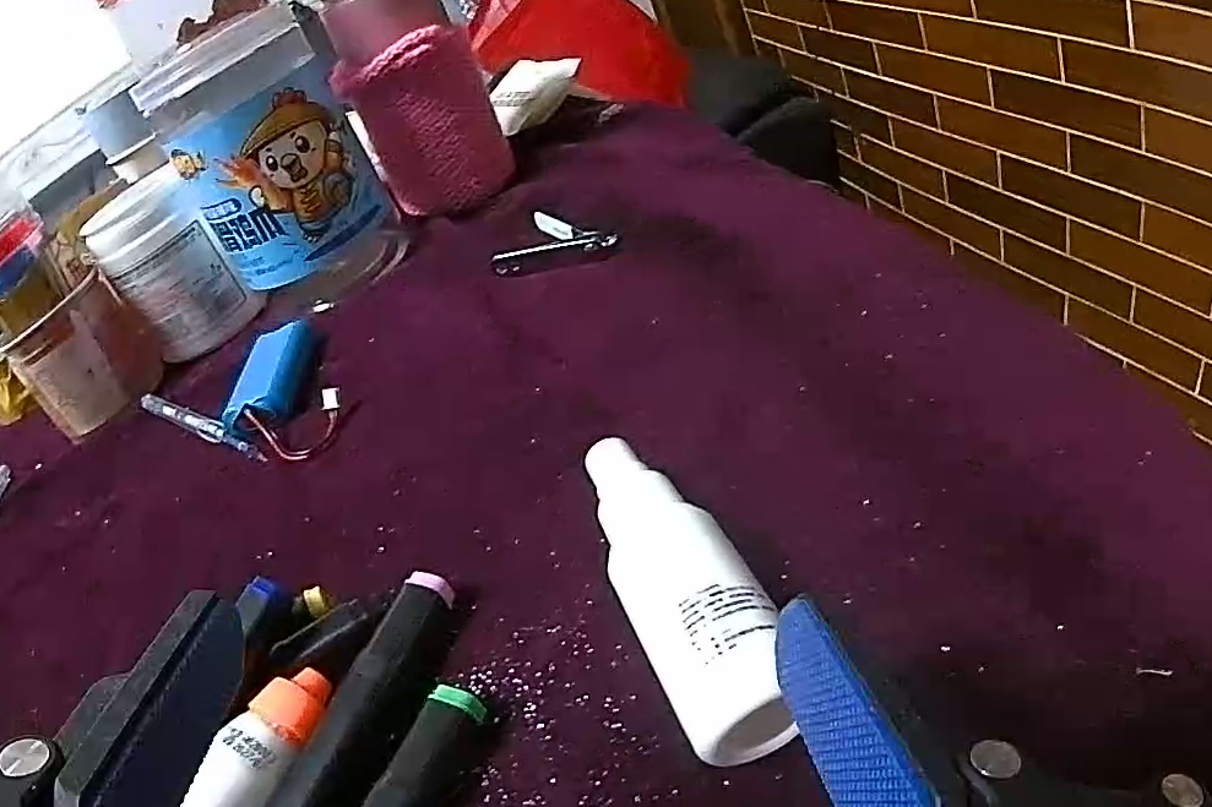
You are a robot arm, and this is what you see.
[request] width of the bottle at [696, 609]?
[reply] 2.8 cm
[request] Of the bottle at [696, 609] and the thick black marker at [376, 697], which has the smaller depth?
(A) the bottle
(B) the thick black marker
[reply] A
